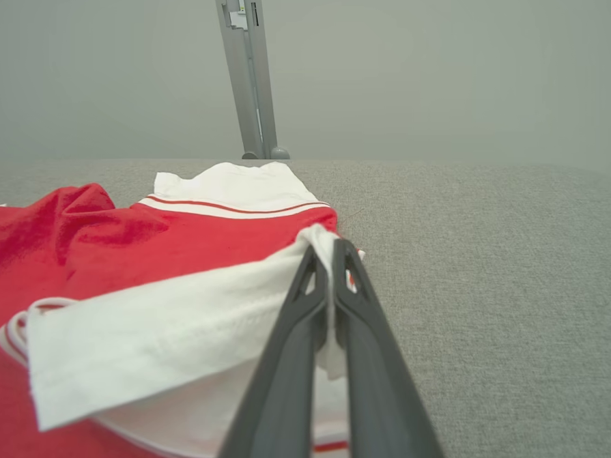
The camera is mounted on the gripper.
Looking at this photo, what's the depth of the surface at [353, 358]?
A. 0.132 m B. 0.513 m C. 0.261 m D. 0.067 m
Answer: D.
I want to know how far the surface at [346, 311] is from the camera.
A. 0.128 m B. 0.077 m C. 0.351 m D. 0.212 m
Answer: B.
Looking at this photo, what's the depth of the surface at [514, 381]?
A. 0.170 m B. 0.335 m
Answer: A.
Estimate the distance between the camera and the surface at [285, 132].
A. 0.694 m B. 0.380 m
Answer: A.
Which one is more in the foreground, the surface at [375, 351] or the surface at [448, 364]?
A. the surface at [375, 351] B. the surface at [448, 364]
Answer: A.
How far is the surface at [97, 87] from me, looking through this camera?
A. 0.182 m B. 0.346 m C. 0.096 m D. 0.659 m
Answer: D.
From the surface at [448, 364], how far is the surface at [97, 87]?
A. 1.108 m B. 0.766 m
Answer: B.
